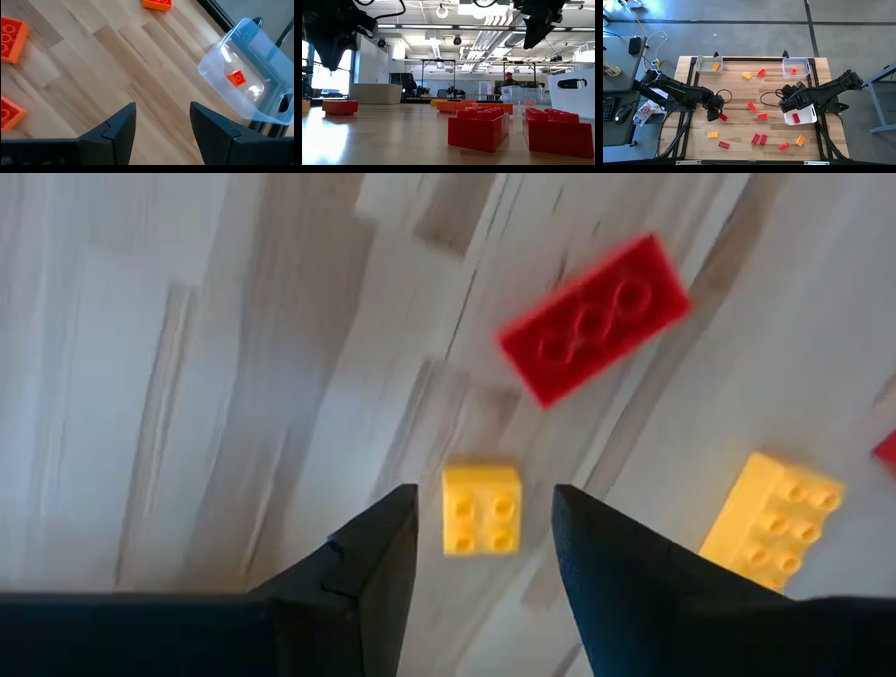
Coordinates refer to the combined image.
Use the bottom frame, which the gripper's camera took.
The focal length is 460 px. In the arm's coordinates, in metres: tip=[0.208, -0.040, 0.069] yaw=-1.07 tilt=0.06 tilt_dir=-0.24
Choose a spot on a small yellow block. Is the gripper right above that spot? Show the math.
Small yellow block: at (482, 510)
Where the gripper would land: (466, 412)
Gap right in the image ≈ 0.005 m
Gap up in the image ≈ -0.036 m
Image right, in the arm's axes = (cos(yaw), sin(yaw)) = (cos(-1.07), sin(-1.07)) = (0.480, -0.877)
Image up, in the arm's axes = (-sin(yaw), cos(yaw)) = (0.877, 0.480)
Move = gap right × image right + gap up × image up = 0.005 × (0.480, -0.877) + (-0.036) × (0.877, 0.480) = (-0.029, -0.022) m
New position = tip + move = (0.208, -0.040) + (-0.029, -0.022) = (0.179, -0.062) m
Distance to move = √((-0.029)² + (-0.022)²) = 0.036 m
Lined up (within 0.02 m)? 0.036 ≥ 0.02, so no
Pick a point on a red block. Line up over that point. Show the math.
Red block: at (595, 317)
Where the gripper would land: (466, 412)
Gap right in the image ≈ 0.045 m
Gap up in the image ≈ 0.040 m
Image right, in the arm's axes = (cos(yaw), sin(yaw)) = (cos(-1.07), sin(-1.07)) = (0.480, -0.877)
Image up, in the arm's axes = (-sin(yaw), cos(yaw)) = (0.877, 0.480)
Move = gap right × image right + gap up × image up = 0.045 × (0.480, -0.877) + 0.040 × (0.877, 0.480) = (0.057, -0.020) m
New position = tip + move = (0.208, -0.040) + (0.057, -0.020) = (0.265, -0.060) m
Distance to move = √(0.057² + (-0.020)²) = 0.060 m
Lined up before the move (within 0.02 m)? 0.060 ≥ 0.02, so no
